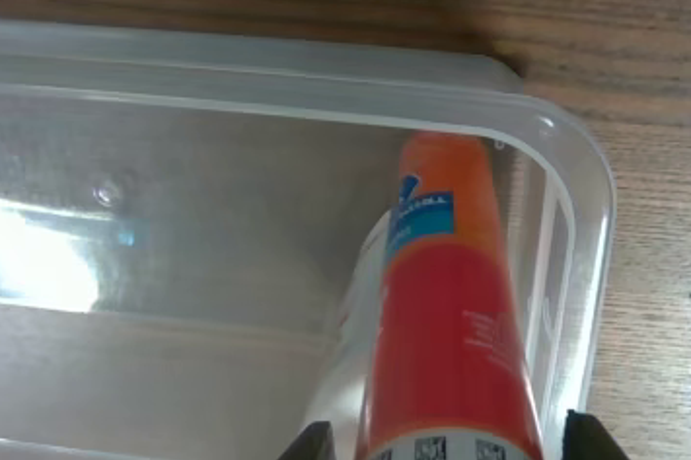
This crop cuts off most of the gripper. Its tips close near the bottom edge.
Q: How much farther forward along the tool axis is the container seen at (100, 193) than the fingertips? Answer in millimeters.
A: Approximately 146 mm.
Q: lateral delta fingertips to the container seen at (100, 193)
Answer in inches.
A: Around 4.8 in to the left.
